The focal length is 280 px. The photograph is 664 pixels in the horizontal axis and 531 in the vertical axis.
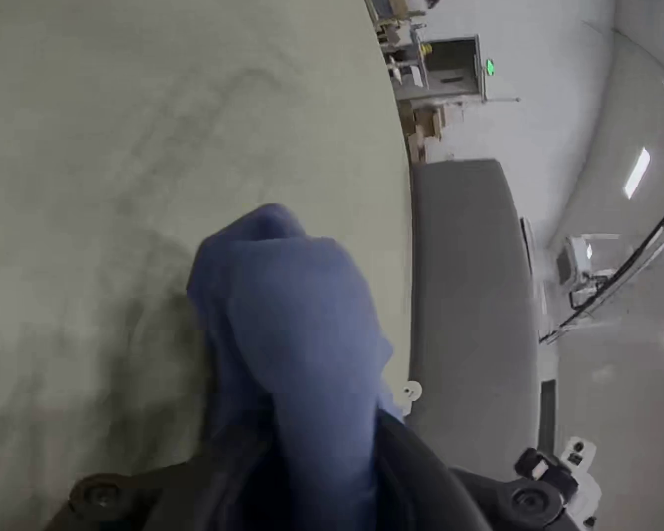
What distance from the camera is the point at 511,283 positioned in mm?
951

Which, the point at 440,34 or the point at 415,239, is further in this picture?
the point at 440,34

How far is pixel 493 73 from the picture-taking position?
4419 mm

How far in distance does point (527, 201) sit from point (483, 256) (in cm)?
890.0

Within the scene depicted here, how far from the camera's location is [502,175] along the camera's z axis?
121.8 centimetres

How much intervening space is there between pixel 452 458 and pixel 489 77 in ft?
21.93

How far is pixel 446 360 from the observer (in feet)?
2.98

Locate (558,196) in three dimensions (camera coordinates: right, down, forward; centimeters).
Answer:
(724.6, -220.4, 694.8)

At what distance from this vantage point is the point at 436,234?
3.840 ft

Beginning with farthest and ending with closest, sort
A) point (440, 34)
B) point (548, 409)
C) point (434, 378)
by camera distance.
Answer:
point (440, 34) > point (548, 409) > point (434, 378)

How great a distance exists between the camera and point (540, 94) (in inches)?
174.91

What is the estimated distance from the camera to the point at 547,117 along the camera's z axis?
486.7 centimetres

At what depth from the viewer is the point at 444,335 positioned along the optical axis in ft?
3.13

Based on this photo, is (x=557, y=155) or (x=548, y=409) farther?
(x=557, y=155)

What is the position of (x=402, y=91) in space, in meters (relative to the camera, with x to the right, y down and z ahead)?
(1.678, -4.081, 5.694)

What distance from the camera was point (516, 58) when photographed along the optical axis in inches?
154.46

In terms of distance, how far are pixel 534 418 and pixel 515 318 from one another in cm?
37.0

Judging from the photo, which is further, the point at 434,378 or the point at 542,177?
the point at 542,177

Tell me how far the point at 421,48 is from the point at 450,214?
7.951 feet

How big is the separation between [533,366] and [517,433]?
9.36 inches

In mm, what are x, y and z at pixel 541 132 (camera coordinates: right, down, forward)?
(5279, -3316, 5305)

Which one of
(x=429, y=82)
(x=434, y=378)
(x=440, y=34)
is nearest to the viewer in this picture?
(x=434, y=378)

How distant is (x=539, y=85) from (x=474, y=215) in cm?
627.0
